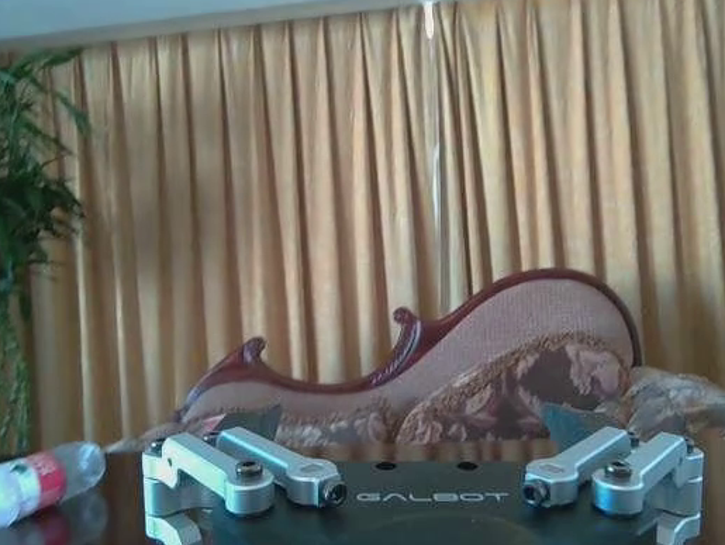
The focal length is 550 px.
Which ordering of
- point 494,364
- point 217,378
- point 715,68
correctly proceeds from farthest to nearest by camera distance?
point 715,68 > point 217,378 > point 494,364

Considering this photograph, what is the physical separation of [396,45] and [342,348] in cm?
142.6

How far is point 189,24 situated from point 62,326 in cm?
158.8

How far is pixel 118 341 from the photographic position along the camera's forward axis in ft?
8.91

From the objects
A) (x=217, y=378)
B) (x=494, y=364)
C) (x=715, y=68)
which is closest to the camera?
(x=494, y=364)

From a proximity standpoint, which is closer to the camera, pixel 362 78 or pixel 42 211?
pixel 42 211

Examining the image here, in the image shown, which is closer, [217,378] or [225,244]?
[217,378]

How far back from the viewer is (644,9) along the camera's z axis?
245.3 cm

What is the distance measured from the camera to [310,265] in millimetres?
2607

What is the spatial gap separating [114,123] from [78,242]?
2.024ft

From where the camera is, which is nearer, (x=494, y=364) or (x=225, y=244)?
(x=494, y=364)

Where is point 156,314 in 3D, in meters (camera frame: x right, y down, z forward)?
(-0.998, 0.207, 2.719)

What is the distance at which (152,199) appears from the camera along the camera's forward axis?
2733 mm

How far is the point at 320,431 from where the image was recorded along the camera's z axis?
1.77 m

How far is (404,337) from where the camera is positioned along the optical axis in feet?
6.55

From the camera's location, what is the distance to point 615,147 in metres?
2.44

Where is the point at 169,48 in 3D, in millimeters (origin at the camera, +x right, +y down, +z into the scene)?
(-937, -1091, 2742)

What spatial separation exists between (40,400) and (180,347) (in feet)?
2.52

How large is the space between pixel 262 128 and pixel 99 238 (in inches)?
38.37

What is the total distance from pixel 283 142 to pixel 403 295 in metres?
0.92

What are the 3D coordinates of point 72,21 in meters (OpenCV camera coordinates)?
(-1.259, -1.091, 2.464)

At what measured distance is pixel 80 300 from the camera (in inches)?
108.64

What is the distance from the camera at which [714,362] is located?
90.63 inches
